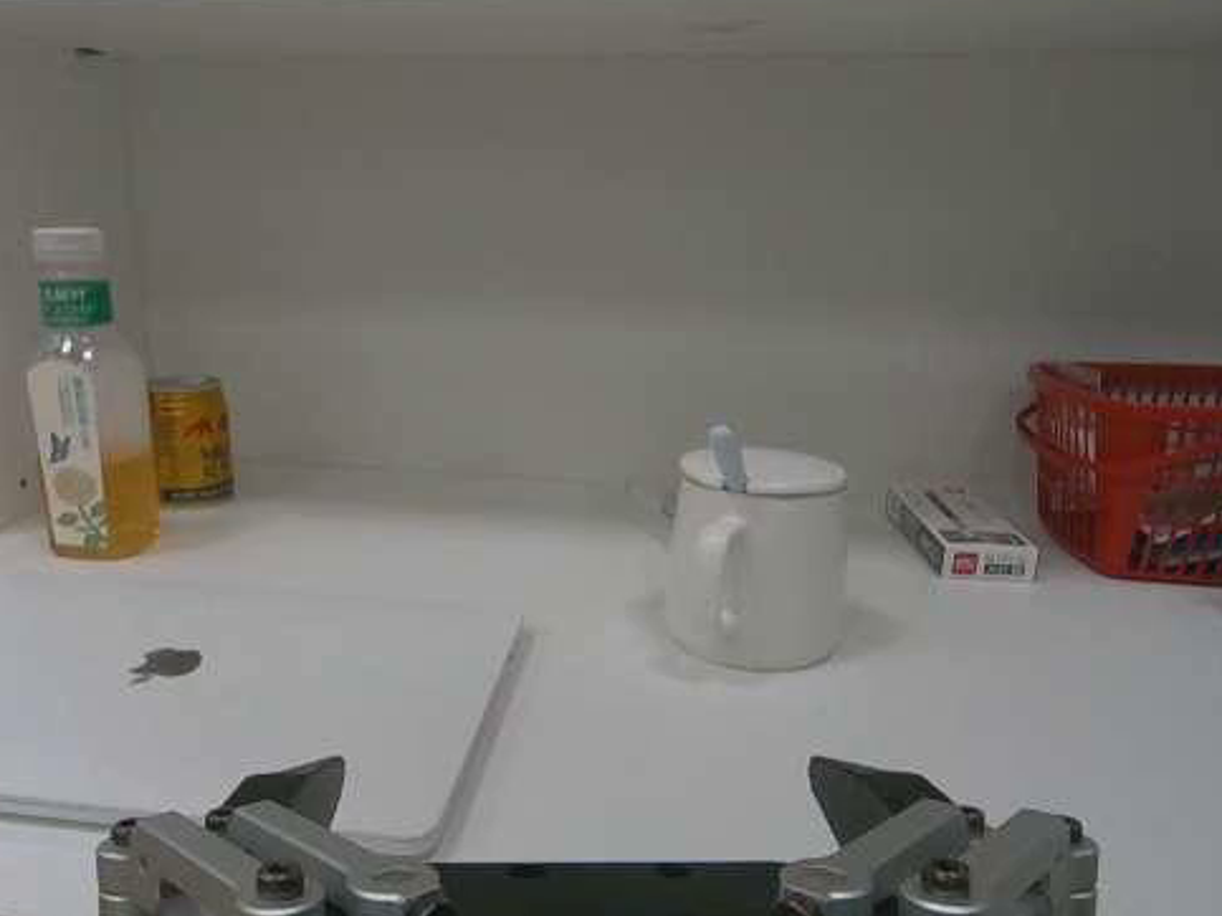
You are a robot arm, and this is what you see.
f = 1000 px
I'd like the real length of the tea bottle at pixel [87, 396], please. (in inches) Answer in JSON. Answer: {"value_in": 7.9}
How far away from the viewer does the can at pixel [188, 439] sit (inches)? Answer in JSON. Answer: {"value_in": 28.3}
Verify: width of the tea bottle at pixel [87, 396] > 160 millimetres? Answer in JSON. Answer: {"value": false}
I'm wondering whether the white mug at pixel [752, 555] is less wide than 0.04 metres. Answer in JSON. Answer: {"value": false}
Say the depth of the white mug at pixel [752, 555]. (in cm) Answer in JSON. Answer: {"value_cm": 47.7}
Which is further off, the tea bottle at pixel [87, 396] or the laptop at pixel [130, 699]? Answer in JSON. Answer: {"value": "tea bottle"}
